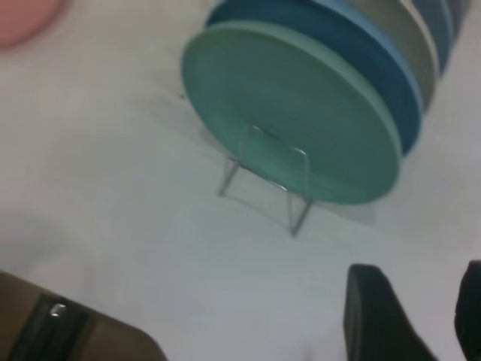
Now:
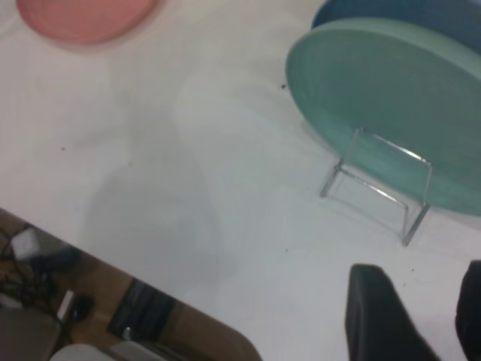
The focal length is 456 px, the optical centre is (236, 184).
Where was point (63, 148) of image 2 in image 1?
out of view
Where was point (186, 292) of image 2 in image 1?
[84, 293]
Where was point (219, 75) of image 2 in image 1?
[119, 83]
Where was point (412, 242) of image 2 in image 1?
[300, 234]
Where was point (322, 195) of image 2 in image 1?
[220, 193]
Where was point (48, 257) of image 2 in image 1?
out of view
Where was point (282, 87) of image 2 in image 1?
[181, 97]
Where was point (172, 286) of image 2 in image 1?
[69, 289]
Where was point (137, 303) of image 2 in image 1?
[32, 340]
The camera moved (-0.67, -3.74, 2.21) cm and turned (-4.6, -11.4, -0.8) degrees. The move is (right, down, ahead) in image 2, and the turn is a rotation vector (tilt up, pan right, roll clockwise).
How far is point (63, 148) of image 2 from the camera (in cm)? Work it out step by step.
Same point in image 1: out of view, so can't triangulate
Depth by eye ≈ 51.8 cm
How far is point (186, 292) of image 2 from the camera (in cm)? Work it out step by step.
Same point in image 1: (84, 293)
Lens distortion: small
With the camera's turn undone = (84, 293) rotated by (4.6, 11.4, 0.8) degrees = (180, 250)
Parallax in y = 250 − 292 = -42 px
Pixels from centre = 250 − 184 = 66 px
Depth = (focal length × move down − pixels from centre × move ahead) ÷ parallax = (456 × (-3.74) − 66 × 2.21) ÷ (-42) = (-1705.44 − 145.86) ÷ (-42) = -1851.3 ÷ (-42) = 44.1 cm
